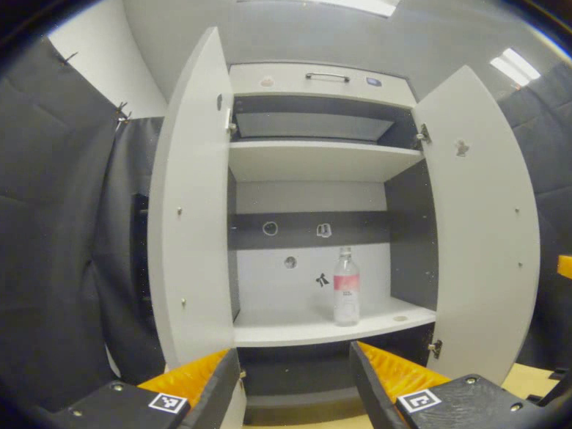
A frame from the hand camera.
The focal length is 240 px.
### I'd like to know which is nearer the camera: the bottle at x=346, y=287 or the spot at x=151, y=260.
It's the spot at x=151, y=260.

### Can you tell how far the spot at x=153, y=94 is from the camera?
About 190.8 cm from the camera.

### Is the spot at x=262, y=265 farther from the camera than the spot at x=259, y=403? Reply YES or NO.
YES

### Tell me the depth offset from the spot at x=487, y=194 to the spot at x=257, y=207.
Around 41.6 cm deeper.

